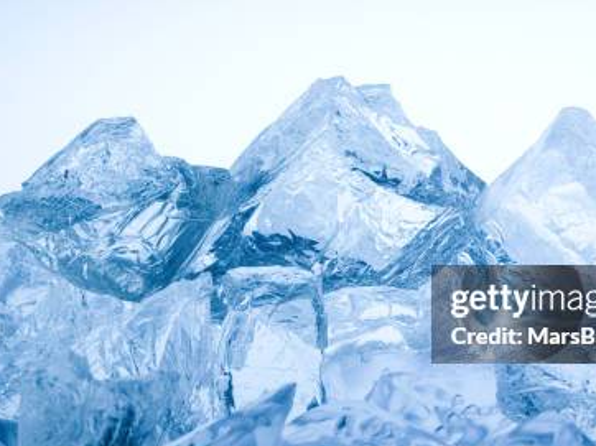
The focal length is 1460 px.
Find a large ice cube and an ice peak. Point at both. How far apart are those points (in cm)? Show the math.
Large ice cube: at (338, 185), depth ≈ 27.6 cm
Ice peak: at (586, 201), depth ≈ 29.1 cm
Offset in the image plane ≈ 5.0 cm
Depth offset = 29.1 - 27.6 = 1.5 cm
Straight-line distance = √(offset in the image plane² + depth offset²) = √(5.0² + 1.5²) = 5.2 cm
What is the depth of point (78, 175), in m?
0.280
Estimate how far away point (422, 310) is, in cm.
27.4
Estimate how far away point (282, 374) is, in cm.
25.7
